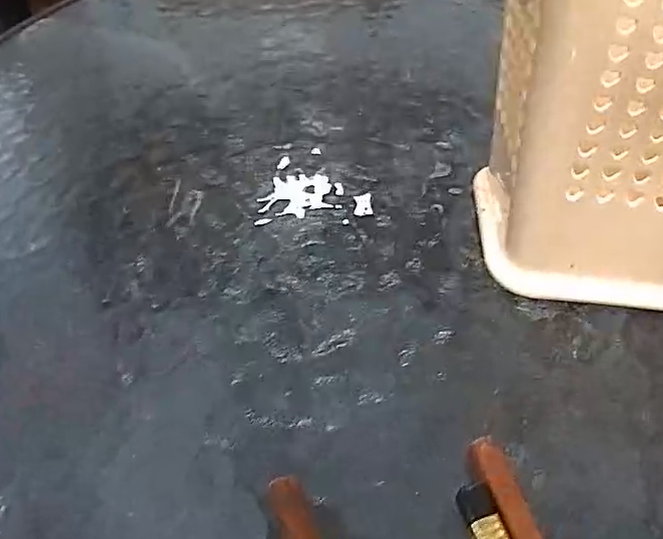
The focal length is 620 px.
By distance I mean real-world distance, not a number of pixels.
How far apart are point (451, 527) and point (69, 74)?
11.93 inches

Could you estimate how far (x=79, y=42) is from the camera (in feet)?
1.14

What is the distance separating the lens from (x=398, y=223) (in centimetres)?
20.4

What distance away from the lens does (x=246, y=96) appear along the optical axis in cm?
27.1

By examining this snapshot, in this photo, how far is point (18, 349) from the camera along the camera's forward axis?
0.17 meters

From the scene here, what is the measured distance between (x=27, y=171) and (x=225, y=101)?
9.1 cm

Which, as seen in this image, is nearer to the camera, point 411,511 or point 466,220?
point 411,511

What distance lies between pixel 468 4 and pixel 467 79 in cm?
11.5

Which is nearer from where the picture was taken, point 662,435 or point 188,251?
point 662,435

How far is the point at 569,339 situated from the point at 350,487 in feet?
0.26

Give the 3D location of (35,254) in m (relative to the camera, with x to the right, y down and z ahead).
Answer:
(-0.105, -0.010, 0.203)

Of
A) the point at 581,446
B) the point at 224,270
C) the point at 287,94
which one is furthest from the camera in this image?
the point at 287,94

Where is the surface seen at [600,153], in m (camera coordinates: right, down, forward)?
(0.065, -0.032, 0.142)

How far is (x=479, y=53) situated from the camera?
304mm

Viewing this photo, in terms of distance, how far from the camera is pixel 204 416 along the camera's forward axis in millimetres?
153

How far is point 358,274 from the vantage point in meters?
0.19

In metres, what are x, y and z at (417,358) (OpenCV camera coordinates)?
(0.023, 0.024, 0.164)

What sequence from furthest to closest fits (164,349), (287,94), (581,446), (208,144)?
(287,94) → (208,144) → (164,349) → (581,446)

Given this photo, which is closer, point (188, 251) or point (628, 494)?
point (628, 494)

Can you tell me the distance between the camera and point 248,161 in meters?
0.23

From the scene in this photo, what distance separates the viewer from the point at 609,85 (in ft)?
0.42

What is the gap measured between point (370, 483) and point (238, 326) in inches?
2.40

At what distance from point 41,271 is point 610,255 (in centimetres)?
18.2
